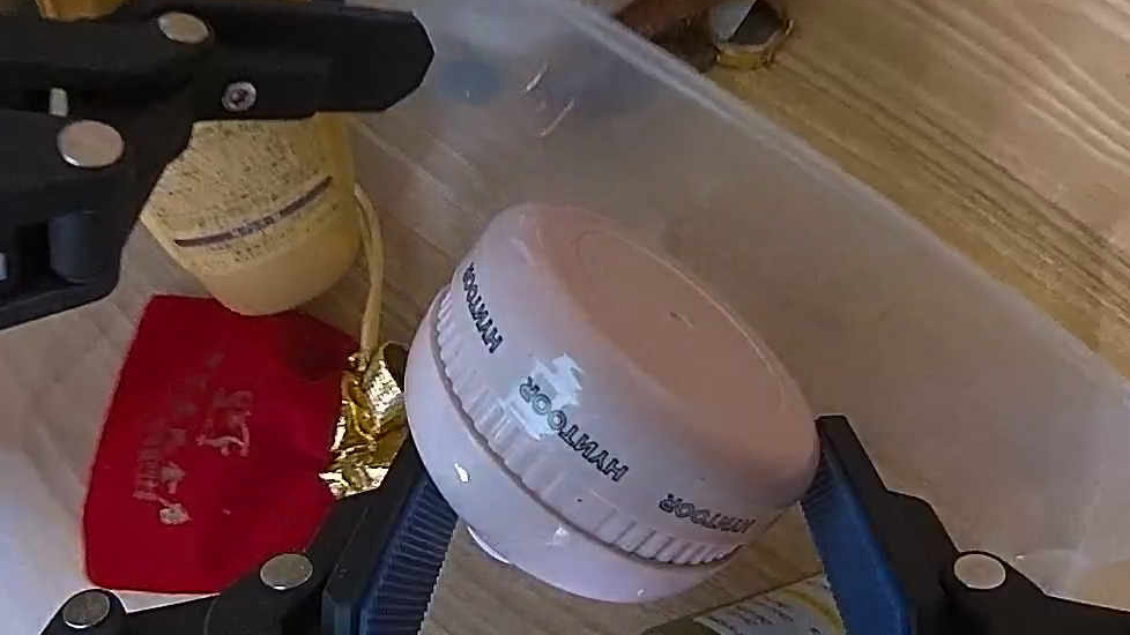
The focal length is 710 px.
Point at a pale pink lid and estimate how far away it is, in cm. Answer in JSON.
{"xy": [582, 378], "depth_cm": 7.9}
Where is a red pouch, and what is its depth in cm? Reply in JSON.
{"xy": [205, 482], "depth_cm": 12.1}
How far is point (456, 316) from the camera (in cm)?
9.0
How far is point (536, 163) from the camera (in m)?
0.19
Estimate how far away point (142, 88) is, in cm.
6.6
